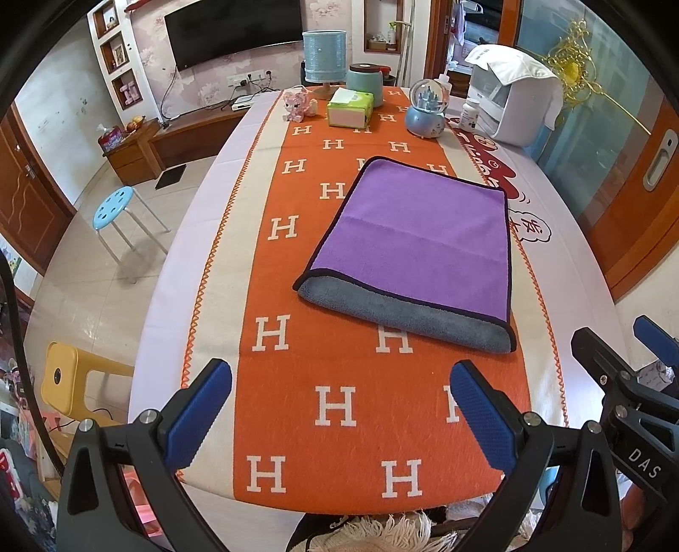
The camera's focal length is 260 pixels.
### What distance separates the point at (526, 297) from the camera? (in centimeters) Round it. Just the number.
33

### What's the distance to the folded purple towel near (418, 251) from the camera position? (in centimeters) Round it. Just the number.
37

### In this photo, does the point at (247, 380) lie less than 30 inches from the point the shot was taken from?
yes

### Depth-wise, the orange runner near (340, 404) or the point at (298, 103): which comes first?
orange runner near (340, 404)

